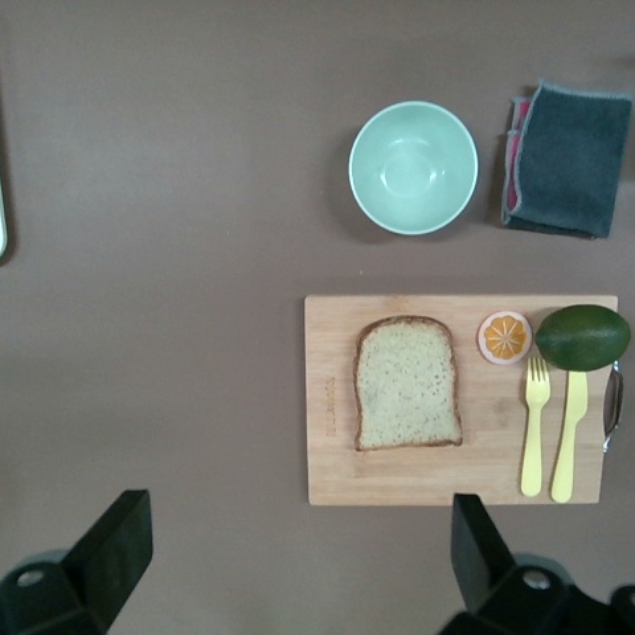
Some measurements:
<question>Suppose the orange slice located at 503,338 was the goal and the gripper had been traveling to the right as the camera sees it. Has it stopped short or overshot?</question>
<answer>stopped short</answer>
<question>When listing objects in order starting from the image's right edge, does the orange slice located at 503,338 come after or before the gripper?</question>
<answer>before</answer>
